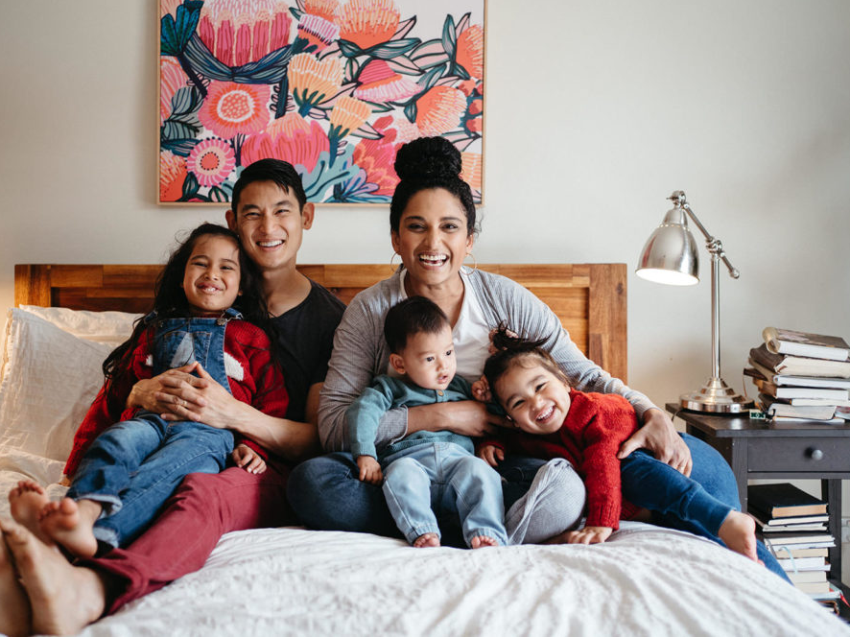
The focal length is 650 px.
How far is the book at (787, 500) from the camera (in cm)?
190.2
